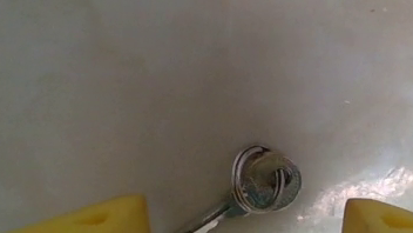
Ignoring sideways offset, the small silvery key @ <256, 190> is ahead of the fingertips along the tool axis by 0.013 meters.
